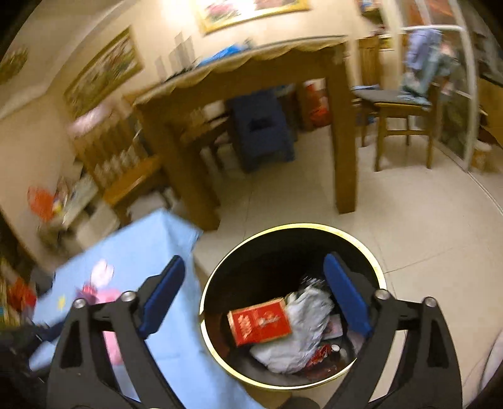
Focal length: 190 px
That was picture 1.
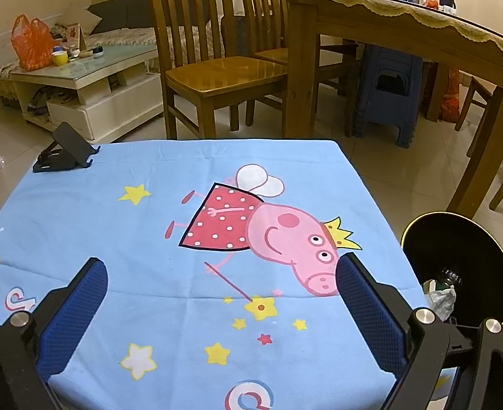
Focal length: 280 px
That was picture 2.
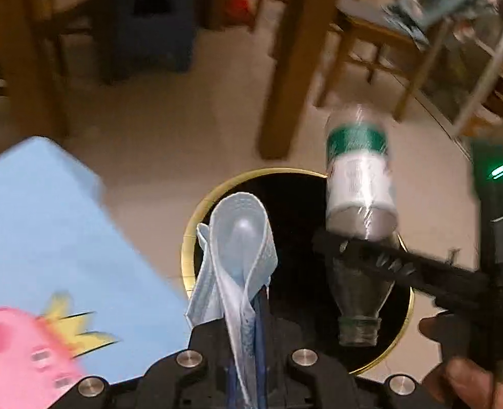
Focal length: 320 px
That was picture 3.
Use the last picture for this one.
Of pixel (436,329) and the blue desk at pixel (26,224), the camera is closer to pixel (436,329).
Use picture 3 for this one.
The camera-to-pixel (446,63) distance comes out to 53.8 inches.
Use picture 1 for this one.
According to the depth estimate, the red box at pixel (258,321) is 10.5 inches from the camera.
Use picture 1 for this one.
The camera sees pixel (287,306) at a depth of 11.6 inches.
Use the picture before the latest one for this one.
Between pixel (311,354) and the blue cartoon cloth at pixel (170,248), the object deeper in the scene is the blue cartoon cloth at pixel (170,248).
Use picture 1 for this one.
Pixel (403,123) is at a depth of 49.9 inches.
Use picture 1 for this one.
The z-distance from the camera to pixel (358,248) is 9.2 inches.
